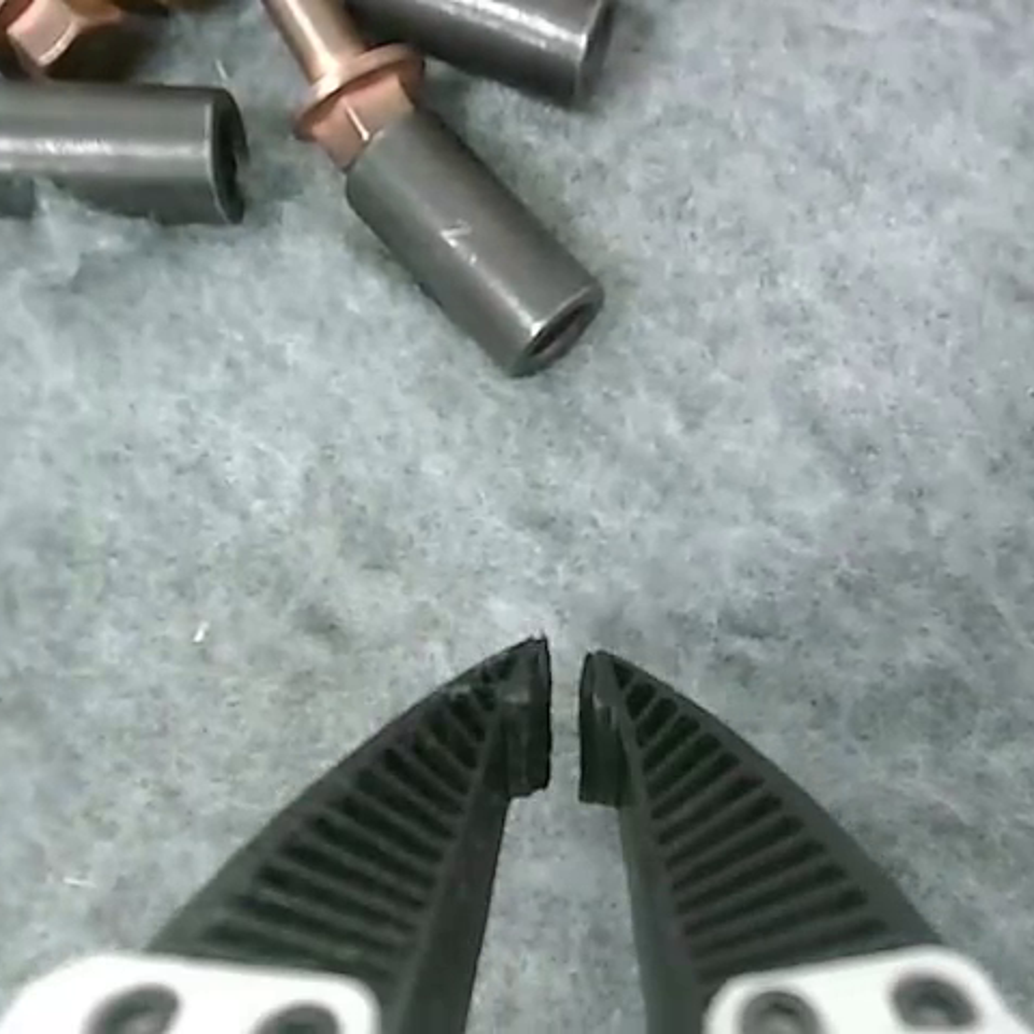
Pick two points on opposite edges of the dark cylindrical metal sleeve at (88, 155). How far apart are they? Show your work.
Real size ≈ 1.5 cm
Endpoints: (86, 203), (92, 85)
Size in the image = √((92 - 86)² + (203 - 85)²) = 118 px
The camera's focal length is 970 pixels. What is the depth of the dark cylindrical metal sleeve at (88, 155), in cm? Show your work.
Distance from the camera = focal length × real size / size in the image = 970 × 1.5 / 118 = 12.3 cm
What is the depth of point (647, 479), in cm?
14.0
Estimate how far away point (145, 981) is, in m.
0.07
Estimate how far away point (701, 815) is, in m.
0.10
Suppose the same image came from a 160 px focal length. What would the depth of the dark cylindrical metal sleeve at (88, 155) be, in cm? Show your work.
Distance from the camera = focal length × real size / size in the image = 160 × 1.5 / 118 = 2.0 cm
